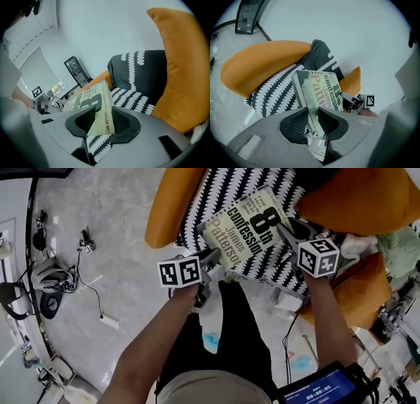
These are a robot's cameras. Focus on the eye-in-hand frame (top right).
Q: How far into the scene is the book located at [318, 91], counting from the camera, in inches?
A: 5.0 inches
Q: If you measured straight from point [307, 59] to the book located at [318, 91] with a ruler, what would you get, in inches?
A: 17.8 inches
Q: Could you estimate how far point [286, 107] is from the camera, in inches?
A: 9.7 inches
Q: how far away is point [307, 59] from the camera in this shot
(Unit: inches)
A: 18.8 inches
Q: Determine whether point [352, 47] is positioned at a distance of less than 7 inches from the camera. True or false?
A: false
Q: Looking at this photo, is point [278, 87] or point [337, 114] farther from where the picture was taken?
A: point [278, 87]
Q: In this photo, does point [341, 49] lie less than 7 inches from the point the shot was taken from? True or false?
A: false
